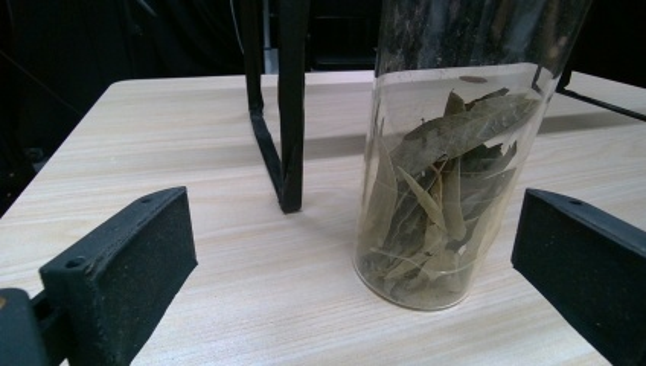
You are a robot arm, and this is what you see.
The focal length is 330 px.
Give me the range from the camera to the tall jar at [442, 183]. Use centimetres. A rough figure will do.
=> 12 cm.
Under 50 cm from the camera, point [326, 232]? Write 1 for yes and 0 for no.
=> 1
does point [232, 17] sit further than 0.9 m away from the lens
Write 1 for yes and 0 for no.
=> 1
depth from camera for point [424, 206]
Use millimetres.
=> 128 mm.
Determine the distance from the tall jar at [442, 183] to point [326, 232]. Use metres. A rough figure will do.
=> 0.10 m.
